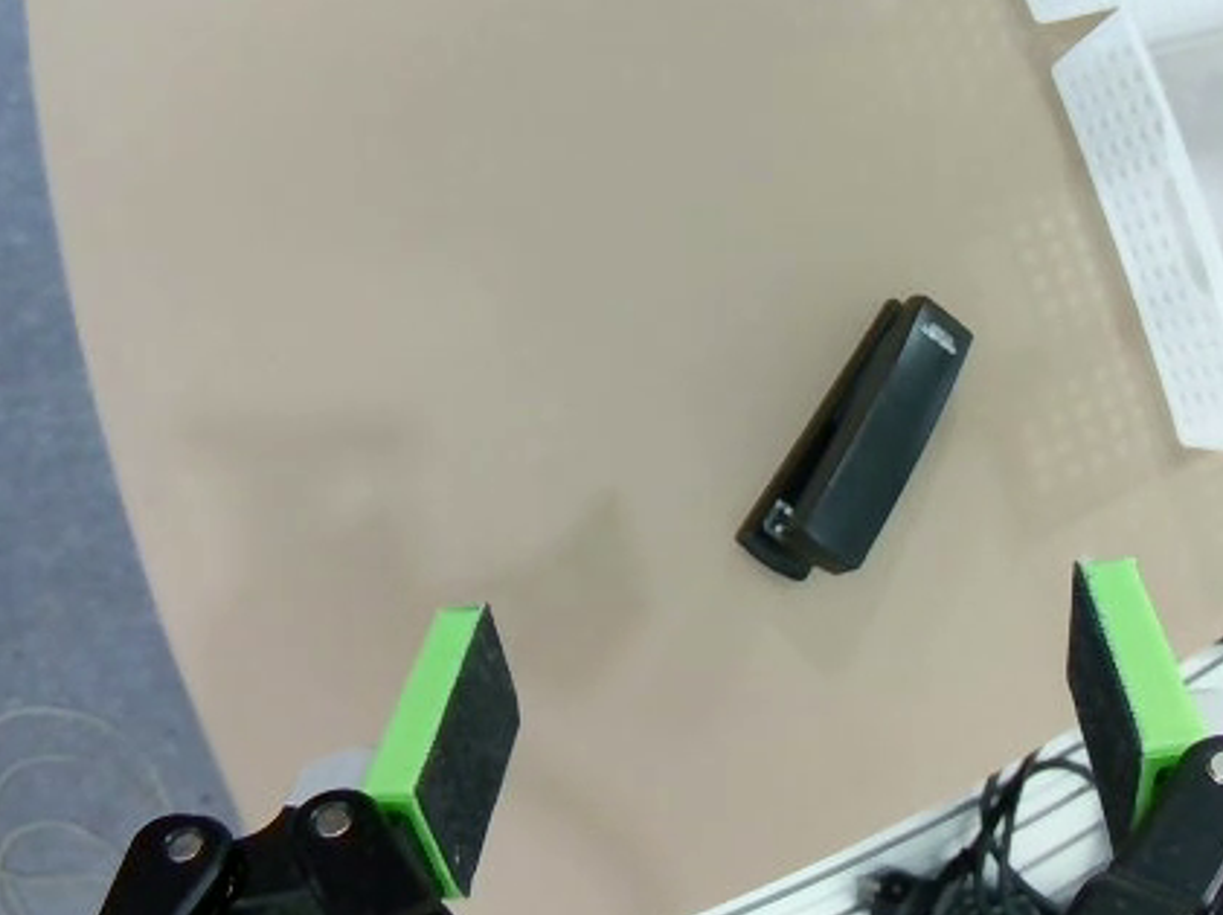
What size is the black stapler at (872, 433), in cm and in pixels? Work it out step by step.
Actual span ≈ 12.0 cm
Opposite edges: (783, 573), (949, 314)
Span in pixels = sqrt((949 - 783)^2 + (573 - 314)^2) = 308 px
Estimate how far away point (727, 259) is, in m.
0.422
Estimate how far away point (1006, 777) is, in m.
0.544
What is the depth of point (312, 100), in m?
0.388
